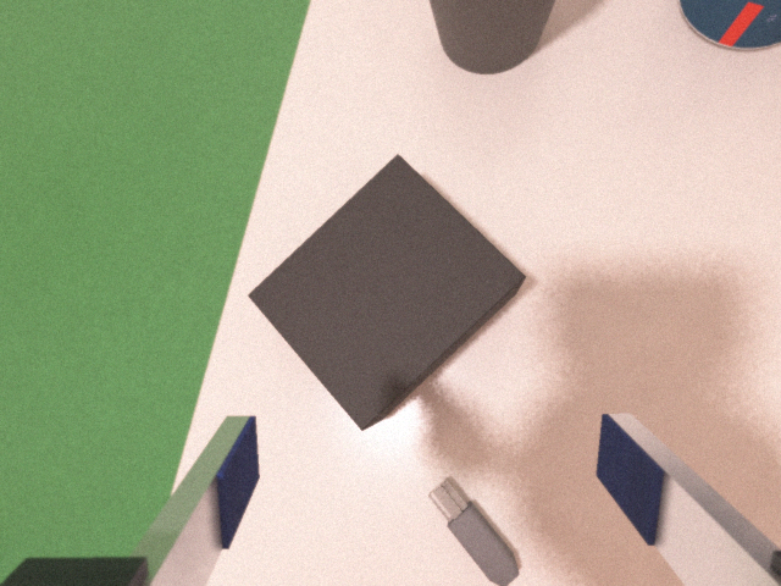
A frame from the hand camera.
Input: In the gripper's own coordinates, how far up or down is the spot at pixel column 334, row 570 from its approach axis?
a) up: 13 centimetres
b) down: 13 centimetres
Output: b) down: 13 centimetres
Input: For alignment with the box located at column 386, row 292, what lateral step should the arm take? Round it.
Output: left: 1 centimetre
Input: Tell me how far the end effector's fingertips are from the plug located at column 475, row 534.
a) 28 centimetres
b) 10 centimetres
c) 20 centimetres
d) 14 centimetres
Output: d) 14 centimetres
